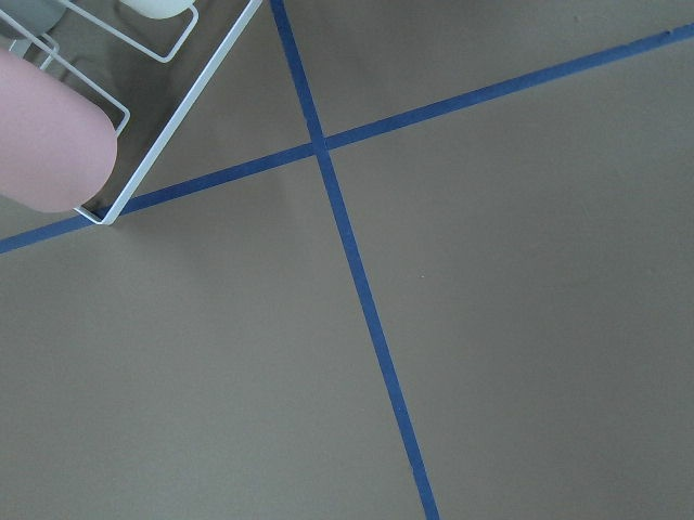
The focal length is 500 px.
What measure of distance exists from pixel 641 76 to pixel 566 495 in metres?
0.317

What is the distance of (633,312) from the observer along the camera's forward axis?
373 mm

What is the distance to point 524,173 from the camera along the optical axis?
37.3 cm

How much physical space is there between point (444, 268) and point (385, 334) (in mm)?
67

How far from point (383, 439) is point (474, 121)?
24.8cm

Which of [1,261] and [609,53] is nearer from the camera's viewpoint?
[609,53]

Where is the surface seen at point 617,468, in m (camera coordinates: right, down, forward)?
(0.203, 0.155, 0.378)

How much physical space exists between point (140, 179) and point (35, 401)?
0.194 m

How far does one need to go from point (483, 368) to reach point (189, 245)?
0.241 metres

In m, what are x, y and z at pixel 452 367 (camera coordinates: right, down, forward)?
(0.079, 0.079, 0.380)

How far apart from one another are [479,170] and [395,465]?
0.760 feet

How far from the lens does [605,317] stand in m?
0.374

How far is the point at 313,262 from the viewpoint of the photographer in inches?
15.03

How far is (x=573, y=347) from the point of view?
1.234 feet

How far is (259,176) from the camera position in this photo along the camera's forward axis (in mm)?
381

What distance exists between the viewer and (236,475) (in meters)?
0.390

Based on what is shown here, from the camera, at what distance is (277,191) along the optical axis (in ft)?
1.249

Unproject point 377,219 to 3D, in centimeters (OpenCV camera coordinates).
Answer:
(2.3, -3.3, 37.9)

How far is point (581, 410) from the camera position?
0.377 meters
